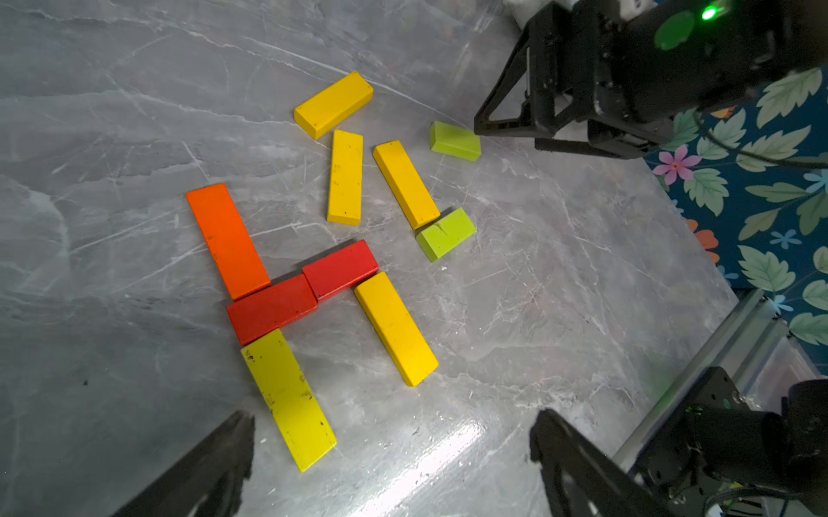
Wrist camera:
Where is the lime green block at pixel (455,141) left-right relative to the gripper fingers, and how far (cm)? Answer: Should be 6.5 cm to the right.
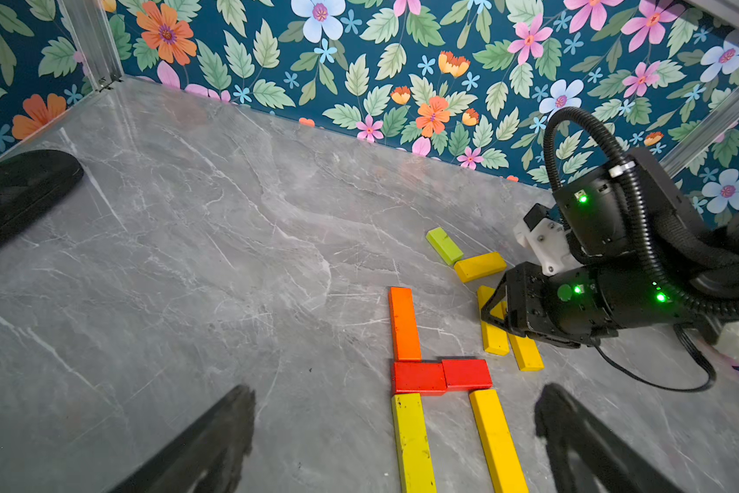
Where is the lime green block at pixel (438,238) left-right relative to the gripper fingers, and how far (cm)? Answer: Should be 5.8 cm to the right.
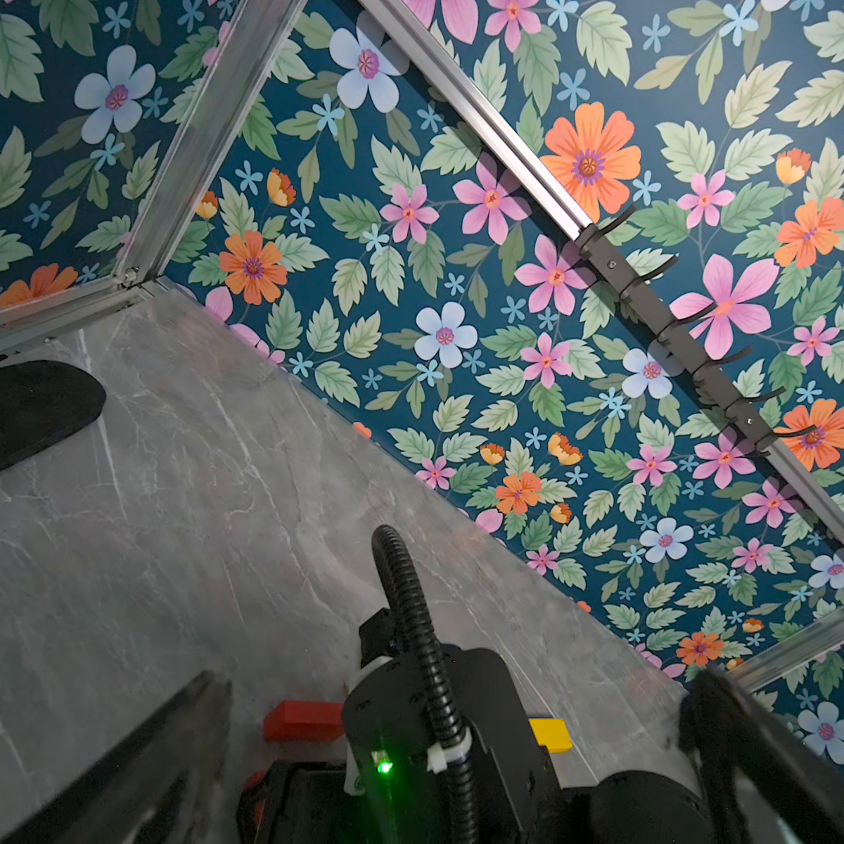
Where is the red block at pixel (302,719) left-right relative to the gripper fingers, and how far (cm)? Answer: Should be 12.0 cm to the left.
